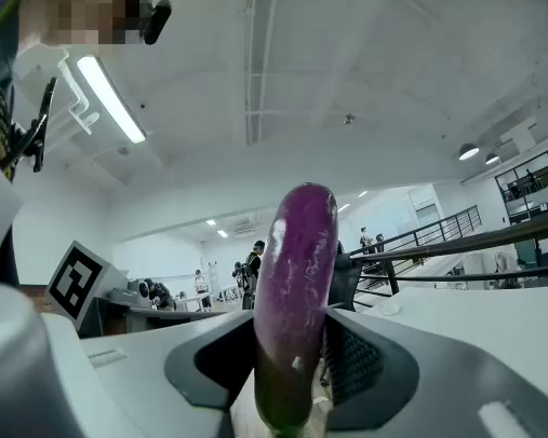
Between the spot at pixel (349,155) and the spot at pixel (356,270), the one closer to the camera is the spot at pixel (356,270).
The camera is separated from the spot at pixel (203,151) by 3.01 m.
The actual distance between the spot at pixel (356,270) and the spot at pixel (363,146) is close to 3.01 m.
The camera is separated from the spot at pixel (390,144) by 3.28 m.
The camera is separated from the spot at pixel (363,146) by 3.20 m.
